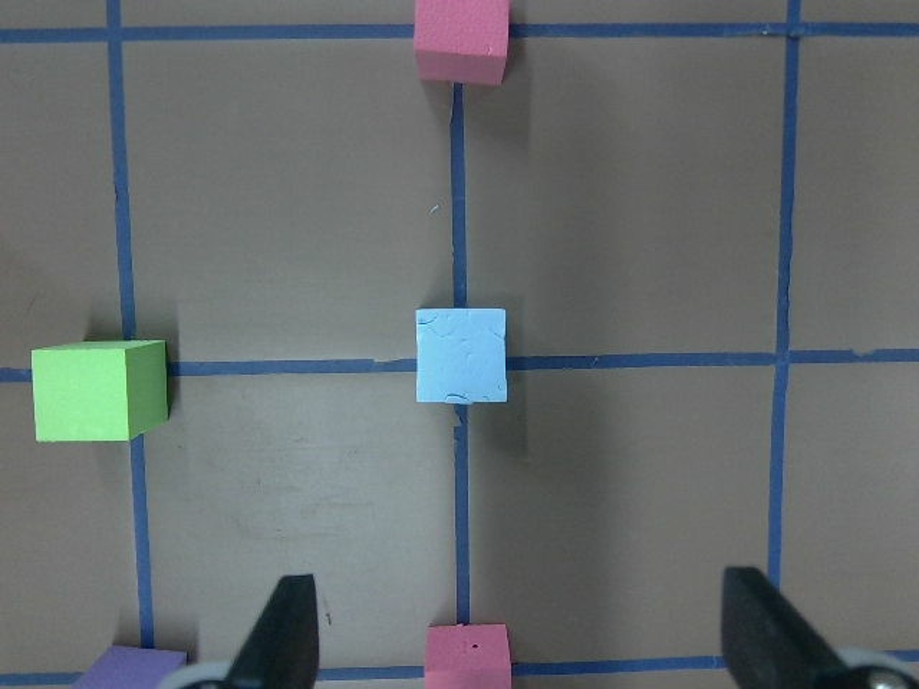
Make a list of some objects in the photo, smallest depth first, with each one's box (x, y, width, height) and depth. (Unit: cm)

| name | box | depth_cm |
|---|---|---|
| pink cube | [414, 0, 96, 86] | 41.2 |
| green cube | [32, 340, 136, 102] | 42.0 |
| blue cube | [416, 309, 91, 96] | 42.4 |
| pink cube | [425, 624, 86, 65] | 46.9 |

